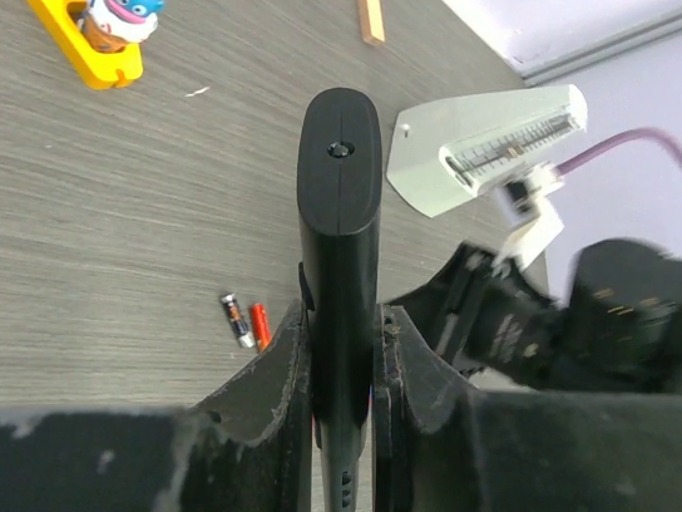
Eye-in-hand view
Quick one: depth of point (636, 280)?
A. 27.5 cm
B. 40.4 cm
A
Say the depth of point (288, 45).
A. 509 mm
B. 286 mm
A
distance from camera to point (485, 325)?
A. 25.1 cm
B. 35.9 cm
B
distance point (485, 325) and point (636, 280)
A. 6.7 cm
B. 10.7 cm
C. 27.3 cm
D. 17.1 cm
B
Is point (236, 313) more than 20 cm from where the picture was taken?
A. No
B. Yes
B
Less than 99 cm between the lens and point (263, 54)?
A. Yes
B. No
A
